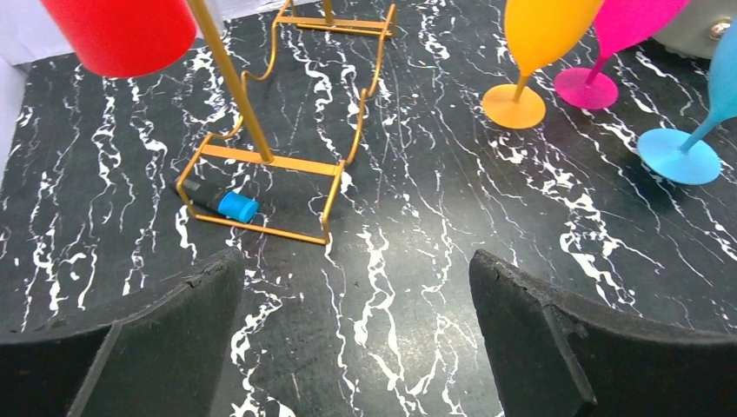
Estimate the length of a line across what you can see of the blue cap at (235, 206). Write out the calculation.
Actual size ≈ 3.7 cm
Endpoints: (221, 199), (253, 215)
Apparent size = √((253 − 221)² + (215 − 199)²) = 36 px
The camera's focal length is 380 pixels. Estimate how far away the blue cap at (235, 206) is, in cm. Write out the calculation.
Distance = focal length × actual size / apparent size = 380 × 3.7 / 36 = 39.1 cm
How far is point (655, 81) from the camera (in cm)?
46.7
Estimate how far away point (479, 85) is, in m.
0.477
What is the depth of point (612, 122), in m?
0.436
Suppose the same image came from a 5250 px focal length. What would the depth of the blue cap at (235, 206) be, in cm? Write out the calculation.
Distance = focal length × actual size / apparent size = 5250 × 3.7 / 36 = 539.6 cm
